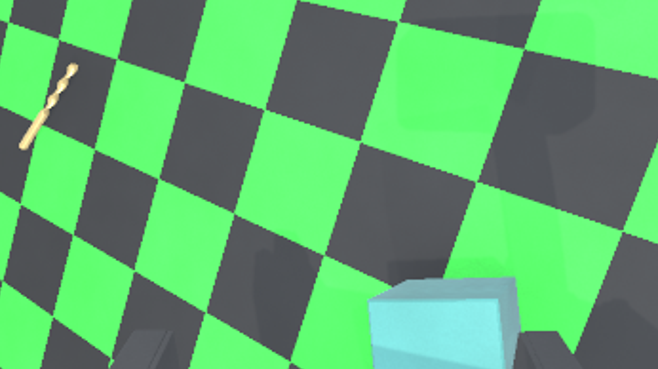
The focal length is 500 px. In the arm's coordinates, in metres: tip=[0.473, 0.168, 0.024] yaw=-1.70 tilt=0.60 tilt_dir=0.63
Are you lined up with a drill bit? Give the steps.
Drill bit: pixel (46, 111)
Spot straight below the gripper: (394, 322)
Offset right in the image ~ -0.221 m
Offset up in the image ~ 0.084 m
Image right, in the arm's axes = (cos(yaw), sin(yaw)) = (cos(-1.70), sin(-1.70)) = (-0.129, -0.992)
Image up, in the arm's axes = (-sin(yaw), cos(yaw)) = (0.992, -0.129)
Move = offset right * image right + offset up * image up = -0.221 * (-0.129, -0.992) + 0.084 * (0.992, -0.129) = (0.112, 0.208) m
Target = tip + move = (0.473, 0.168) + (0.112, 0.208) = (0.585, 0.376) m
Distance to move = sqrt(0.112**2 + 0.208**2) = 0.236 m
Lined up (within 0.02 m)? 0.236 >= 0.02, so no
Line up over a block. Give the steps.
Block: pixel (445, 347)
Spot straight below the gripper: (394, 322)
Offset right in the image ~ 0.015 m
Offset up in the image ~ -0.006 m
Image right, in the arm's axes = (cos(yaw), sin(yaw)) = (cos(-1.70), sin(-1.70)) = (-0.129, -0.992)
Image up, in the arm's axes = (-sin(yaw), cos(yaw)) = (0.992, -0.129)
Move = offset right * image right + offset up * image up = 0.015 * (-0.129, -0.992) + (-0.006) * (0.992, -0.129) = (-0.008, -0.014) m
Target = tip + move = (0.473, 0.168) + (-0.008, -0.014) = (0.465, 0.154) m
Distance to move = sqrt((-0.008)**2 + (-0.014)**2) = 0.016 m
Lined up before moving (within 0.02 m)? 0.016 < 0.02, so yes
